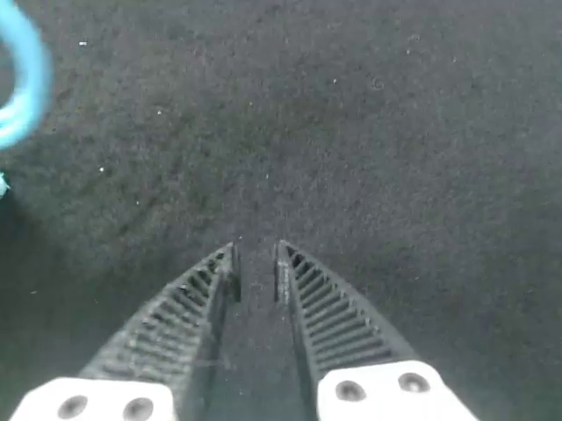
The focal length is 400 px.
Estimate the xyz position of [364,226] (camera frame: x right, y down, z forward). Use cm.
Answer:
(4.2, 0.9, 19.0)

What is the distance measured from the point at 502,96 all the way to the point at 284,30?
0.409 ft

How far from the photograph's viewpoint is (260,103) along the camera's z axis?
0.213m

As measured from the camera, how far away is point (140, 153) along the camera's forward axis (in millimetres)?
202

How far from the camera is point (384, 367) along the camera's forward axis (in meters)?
0.083

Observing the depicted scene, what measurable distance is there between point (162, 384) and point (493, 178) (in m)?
0.184

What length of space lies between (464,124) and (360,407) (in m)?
0.177

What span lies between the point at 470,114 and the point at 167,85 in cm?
16.2

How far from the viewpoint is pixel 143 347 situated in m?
0.091

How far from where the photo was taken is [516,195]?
19.6cm

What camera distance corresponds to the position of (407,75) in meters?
0.219

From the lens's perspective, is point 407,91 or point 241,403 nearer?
point 241,403

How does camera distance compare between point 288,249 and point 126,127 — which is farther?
point 126,127

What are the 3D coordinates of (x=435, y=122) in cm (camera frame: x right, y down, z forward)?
(8.4, -4.4, 21.0)

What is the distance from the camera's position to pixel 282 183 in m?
0.197

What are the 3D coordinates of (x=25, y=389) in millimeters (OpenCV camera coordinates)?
(-104, 76, 165)

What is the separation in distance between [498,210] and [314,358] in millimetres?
147

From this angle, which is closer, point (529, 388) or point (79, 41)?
point (529, 388)

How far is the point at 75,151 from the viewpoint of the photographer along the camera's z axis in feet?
0.665

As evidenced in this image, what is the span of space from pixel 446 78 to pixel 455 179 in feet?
0.197

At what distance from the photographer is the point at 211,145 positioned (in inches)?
8.04
